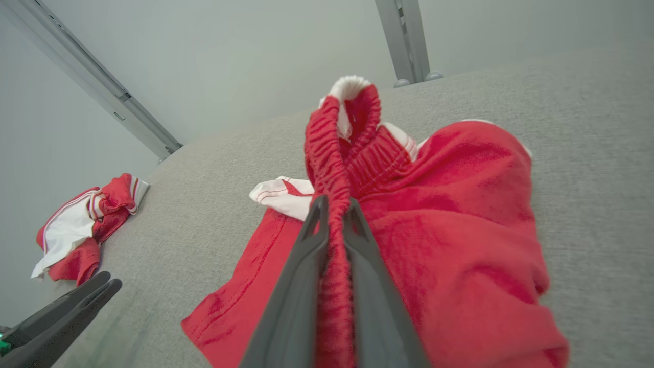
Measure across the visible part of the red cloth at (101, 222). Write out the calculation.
True size ≈ 17.0 cm
Edge pixels: (65, 279), (131, 176)
Apparent size = √((131 − 65)² + (279 − 176)²) = 122 px
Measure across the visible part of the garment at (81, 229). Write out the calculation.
True size ≈ 16.4 cm
Edge pixels: (50, 275), (117, 177)
Apparent size = √((117 − 50)² + (275 − 177)²) = 119 px
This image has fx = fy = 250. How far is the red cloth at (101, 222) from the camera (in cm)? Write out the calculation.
Distance = focal length × true size / apparent size = 250 × 17.0 / 122 = 34.8 cm
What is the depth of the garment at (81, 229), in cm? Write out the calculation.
Distance = focal length × true size / apparent size = 250 × 16.4 / 119 = 34.5 cm
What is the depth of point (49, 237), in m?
0.365
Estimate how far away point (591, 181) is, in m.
0.137
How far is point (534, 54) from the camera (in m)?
0.461
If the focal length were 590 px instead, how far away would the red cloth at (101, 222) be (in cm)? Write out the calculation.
Distance = focal length × true size / apparent size = 590 × 17.0 / 122 = 82.2 cm
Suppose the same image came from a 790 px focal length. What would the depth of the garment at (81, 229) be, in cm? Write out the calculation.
Distance = focal length × true size / apparent size = 790 × 16.4 / 119 = 108.9 cm
